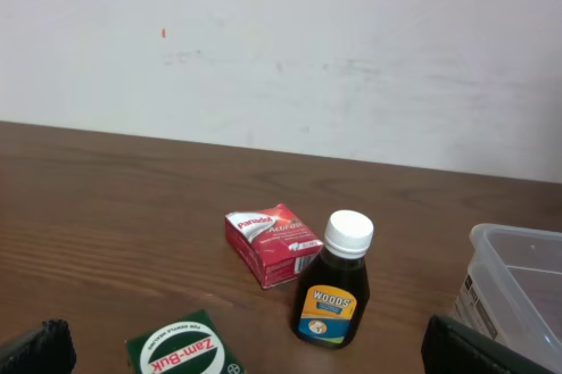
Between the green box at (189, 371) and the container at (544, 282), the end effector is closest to the green box.
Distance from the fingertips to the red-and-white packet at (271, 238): 0.258 m.
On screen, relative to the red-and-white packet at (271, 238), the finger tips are lower.
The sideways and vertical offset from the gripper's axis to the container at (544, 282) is 0.243 m to the right and 0.111 m down.
